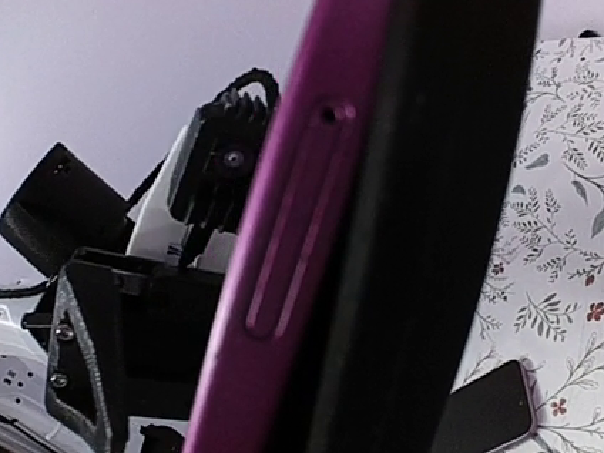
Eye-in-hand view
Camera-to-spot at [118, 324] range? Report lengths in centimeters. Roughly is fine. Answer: approximately 15 cm
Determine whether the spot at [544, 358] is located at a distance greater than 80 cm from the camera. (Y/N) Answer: N
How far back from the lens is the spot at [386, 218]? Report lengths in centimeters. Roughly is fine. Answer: approximately 5 cm
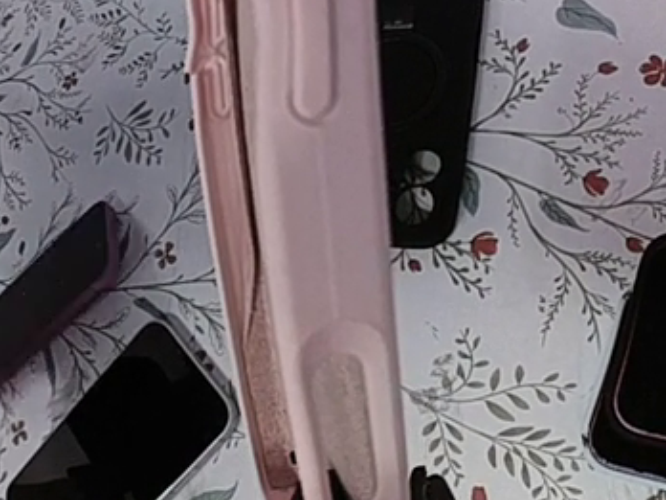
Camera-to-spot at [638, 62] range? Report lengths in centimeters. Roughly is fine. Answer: approximately 26 cm
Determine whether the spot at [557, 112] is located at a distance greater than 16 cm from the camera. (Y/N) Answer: Y
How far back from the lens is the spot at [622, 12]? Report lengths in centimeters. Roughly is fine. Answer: approximately 27 cm
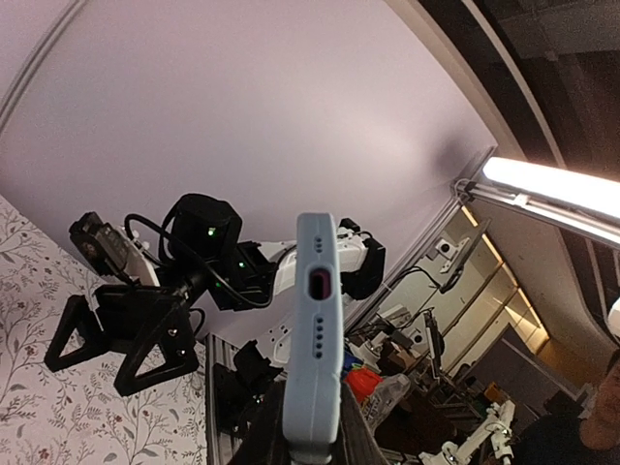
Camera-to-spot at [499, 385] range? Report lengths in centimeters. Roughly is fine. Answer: approximately 279 cm
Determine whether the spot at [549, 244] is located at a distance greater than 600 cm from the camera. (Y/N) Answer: N
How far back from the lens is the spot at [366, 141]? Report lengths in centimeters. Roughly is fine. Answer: approximately 76 cm
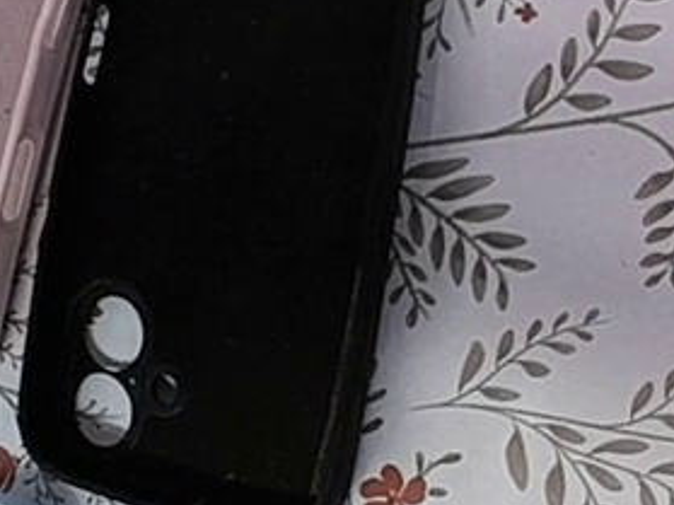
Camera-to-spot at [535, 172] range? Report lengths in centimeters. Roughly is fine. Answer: approximately 15 cm
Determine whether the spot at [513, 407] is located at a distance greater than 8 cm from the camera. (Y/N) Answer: Y
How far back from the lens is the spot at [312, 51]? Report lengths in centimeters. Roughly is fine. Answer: approximately 16 cm
